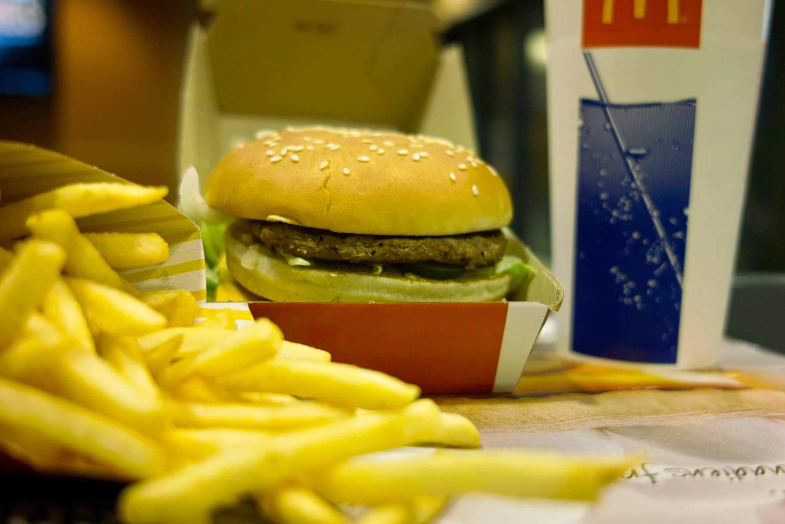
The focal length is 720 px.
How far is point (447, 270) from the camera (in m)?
0.256
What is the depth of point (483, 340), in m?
0.221
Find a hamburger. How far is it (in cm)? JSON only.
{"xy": [363, 217], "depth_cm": 23.8}
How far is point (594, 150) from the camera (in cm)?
27.1
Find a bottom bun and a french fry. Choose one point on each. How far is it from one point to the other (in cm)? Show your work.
Bottom bun: at (341, 281), depth ≈ 24.4 cm
French fry: at (471, 475), depth ≈ 14.5 cm
Gap across the image ≈ 4.9 cm
Depth gap = 24.4 - 14.5 = 9.9 cm
Distance = √(gap across the image² + depth gap²) = √(4.9² + 9.9²) = 11.0 cm
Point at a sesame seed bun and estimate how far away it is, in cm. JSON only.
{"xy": [359, 185], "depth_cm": 24.0}
